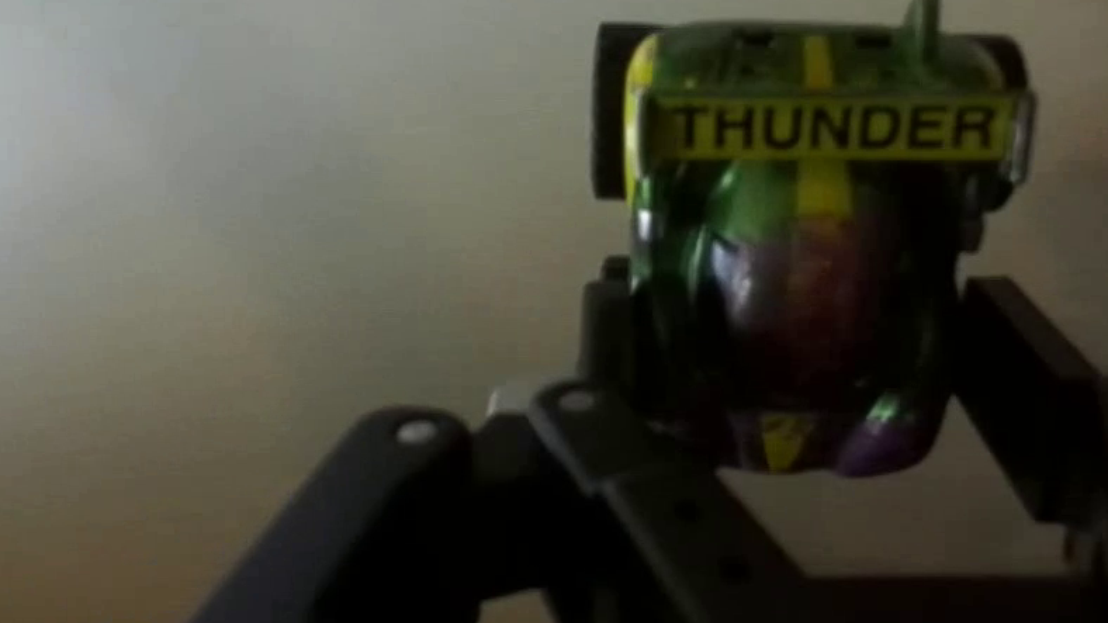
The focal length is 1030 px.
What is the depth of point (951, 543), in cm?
26.6
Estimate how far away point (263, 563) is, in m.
0.10
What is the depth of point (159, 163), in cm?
26.6
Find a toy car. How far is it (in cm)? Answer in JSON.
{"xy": [819, 243], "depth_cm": 13.3}
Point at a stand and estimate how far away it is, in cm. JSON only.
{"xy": [312, 63], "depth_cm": 25.4}
